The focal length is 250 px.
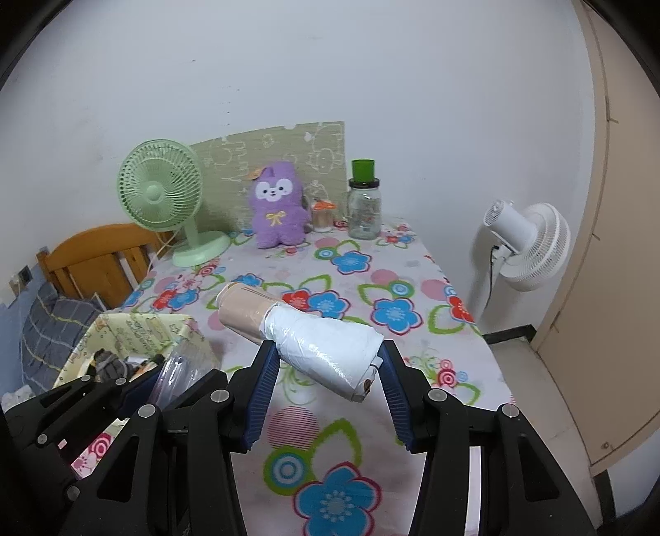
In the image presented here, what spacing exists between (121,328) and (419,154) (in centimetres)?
78.2

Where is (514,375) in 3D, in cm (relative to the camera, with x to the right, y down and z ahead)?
(93.8, 46.7, 95.8)

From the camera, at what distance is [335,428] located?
245mm

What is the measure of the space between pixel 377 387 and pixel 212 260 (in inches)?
19.48

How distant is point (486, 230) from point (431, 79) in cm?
53.5

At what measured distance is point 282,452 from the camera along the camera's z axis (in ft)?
0.734

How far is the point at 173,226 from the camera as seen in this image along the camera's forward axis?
0.499 m

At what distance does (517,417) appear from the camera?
0.185 ft

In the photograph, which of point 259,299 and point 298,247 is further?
point 298,247

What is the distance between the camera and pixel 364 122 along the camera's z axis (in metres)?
0.566

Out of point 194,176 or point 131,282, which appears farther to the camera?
point 131,282

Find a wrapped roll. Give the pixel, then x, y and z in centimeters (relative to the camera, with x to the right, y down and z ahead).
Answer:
(301, 330), at (-1.2, 2.2, 11.4)

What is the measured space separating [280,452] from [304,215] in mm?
515

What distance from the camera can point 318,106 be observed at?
0.539 metres

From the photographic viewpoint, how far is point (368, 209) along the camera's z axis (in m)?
0.562

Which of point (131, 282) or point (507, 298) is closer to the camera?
point (131, 282)

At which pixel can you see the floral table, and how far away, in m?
[355, 412], 0.260 m

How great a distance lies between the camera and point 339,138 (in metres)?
0.592

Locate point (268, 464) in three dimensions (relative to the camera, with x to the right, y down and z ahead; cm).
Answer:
(-6.2, 19.1, 21.1)
